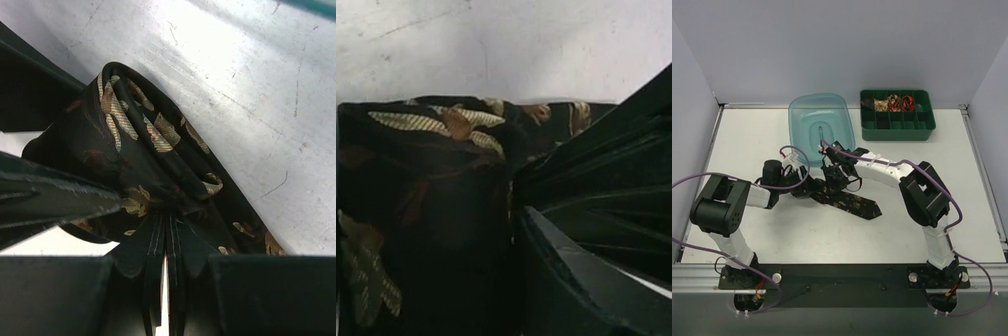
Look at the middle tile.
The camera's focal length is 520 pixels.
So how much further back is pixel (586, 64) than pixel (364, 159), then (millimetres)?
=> 172 millimetres
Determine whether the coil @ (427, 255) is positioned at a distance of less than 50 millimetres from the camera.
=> no
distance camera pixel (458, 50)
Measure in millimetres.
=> 194 millimetres
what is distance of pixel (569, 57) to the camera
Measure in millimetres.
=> 272 millimetres
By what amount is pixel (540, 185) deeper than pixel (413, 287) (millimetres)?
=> 48 millimetres
